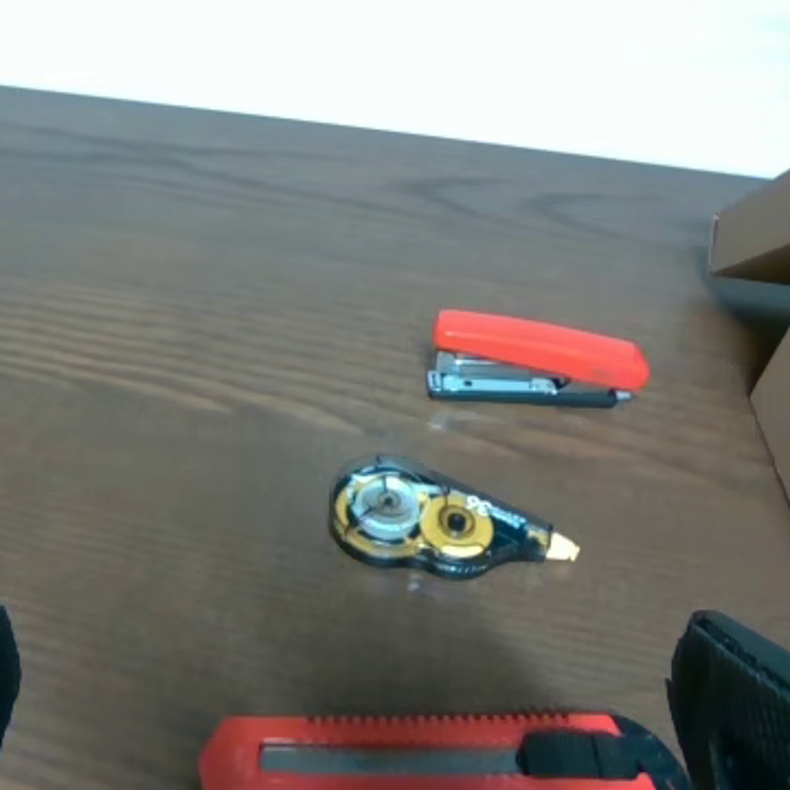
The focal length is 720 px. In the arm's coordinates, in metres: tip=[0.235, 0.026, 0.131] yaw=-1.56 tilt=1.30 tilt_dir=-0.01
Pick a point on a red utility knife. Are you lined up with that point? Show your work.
Red utility knife: at (435, 753)
Spot straight below the gripper: below the picture
Error right in the picture: about 0.037 m
Error up in the picture: about 0.040 m
Picture right, in the arm's axes = (cos(yaw), sin(yaw)) = (cos(-1.56), sin(-1.56)) = (0.011, -1.000)
Picture up, in the arm's axes = (-sin(yaw), cos(yaw)) = (1.000, 0.011)
Move = error right * picture right + error up * picture up = 0.037 * (0.011, -1.000) + 0.040 * (1.000, 0.011) = (0.040, -0.037) m
New position = tip + move = (0.235, 0.026) + (0.040, -0.037) = (0.275, -0.011) m
Distance to move = sqrt(0.040^2 + (-0.037)^2) = 0.054 m
Lined up (within 0.02 m)? 0.054 >= 0.02, so no
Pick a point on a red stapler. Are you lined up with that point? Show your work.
Red stapler: at (538, 360)
Spot straight below the gripper: below the picture
Error right in the picture: about 0.099 m
Error up in the picture: about 0.211 m
Picture right, in the arm's axes = (cos(yaw), sin(yaw)) = (cos(-1.56), sin(-1.56)) = (0.011, -1.000)
Picture up, in the arm's axes = (-sin(yaw), cos(yaw)) = (1.000, 0.011)
Move = error right * picture right + error up * picture up = 0.099 * (0.011, -1.000) + 0.211 * (1.000, 0.011) = (0.212, -0.097) m
New position = tip + move = (0.235, 0.026) + (0.212, -0.097) = (0.447, -0.071) m
Distance to move = sqrt(0.212^2 + (-0.097)^2) = 0.233 m
Lined up (within 0.02 m)? 0.233 >= 0.02, so no
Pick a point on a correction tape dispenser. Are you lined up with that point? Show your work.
Correction tape dispenser: at (435, 521)
Spot straight below the gripper: below the picture
Error right in the picture: about 0.044 m
Error up in the picture: about 0.126 m
Picture right, in the arm's axes = (cos(yaw), sin(yaw)) = (cos(-1.56), sin(-1.56)) = (0.011, -1.000)
Picture up, in the arm's axes = (-sin(yaw), cos(yaw)) = (1.000, 0.011)
Move = error right * picture right + error up * picture up = 0.044 * (0.011, -1.000) + 0.126 * (1.000, 0.011) = (0.126, -0.043) m
New position = tip + move = (0.235, 0.026) + (0.126, -0.043) = (0.361, -0.017) m
Distance to move = sqrt(0.126^2 + (-0.043)^2) = 0.133 m
Lined up (within 0.02 m)? 0.133 >= 0.02, so no
